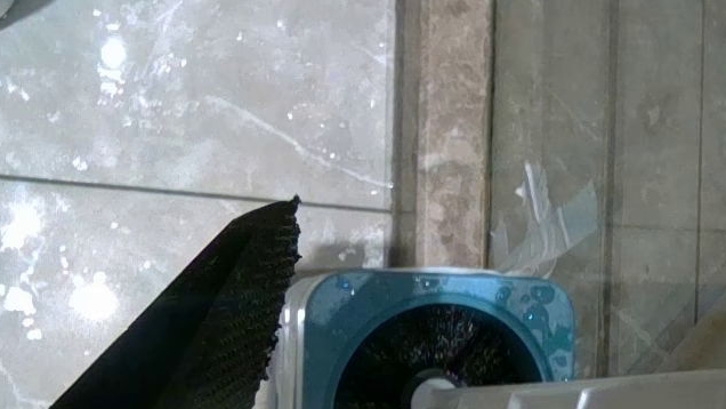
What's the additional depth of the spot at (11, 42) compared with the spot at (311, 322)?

6.4 inches

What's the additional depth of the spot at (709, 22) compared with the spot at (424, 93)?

2.7 inches

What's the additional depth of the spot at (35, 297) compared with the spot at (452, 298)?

5.4 inches

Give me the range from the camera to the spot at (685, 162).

17.8 inches

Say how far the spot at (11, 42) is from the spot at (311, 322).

10.0 inches

